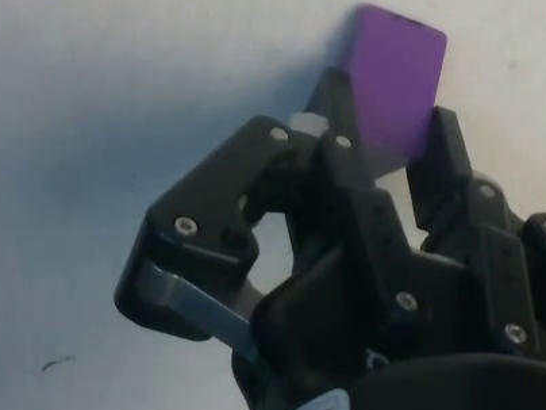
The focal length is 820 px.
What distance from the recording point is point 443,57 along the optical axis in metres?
0.263

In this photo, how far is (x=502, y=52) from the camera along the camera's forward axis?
267mm

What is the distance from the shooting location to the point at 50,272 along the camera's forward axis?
30.4 cm

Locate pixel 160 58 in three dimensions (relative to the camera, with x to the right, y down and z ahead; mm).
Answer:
(-35, -46, 260)

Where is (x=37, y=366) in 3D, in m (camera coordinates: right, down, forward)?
(-0.096, 0.065, 0.331)

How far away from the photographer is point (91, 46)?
0.840 ft

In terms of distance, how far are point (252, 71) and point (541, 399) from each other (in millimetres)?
170

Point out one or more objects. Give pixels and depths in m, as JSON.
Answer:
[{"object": "small purple triangular block", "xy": [396, 81], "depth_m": 0.257}]

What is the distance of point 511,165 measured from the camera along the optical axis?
0.959 ft

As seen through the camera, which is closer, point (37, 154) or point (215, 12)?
point (215, 12)

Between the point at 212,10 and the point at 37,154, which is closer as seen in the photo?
the point at 212,10

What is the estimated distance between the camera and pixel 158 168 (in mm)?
282

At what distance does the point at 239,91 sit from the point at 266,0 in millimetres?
31

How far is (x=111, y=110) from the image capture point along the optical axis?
0.882 feet

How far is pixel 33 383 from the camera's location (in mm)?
336

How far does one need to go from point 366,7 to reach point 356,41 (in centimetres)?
1.0

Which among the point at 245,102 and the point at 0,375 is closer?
the point at 245,102

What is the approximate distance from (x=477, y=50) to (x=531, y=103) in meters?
0.029
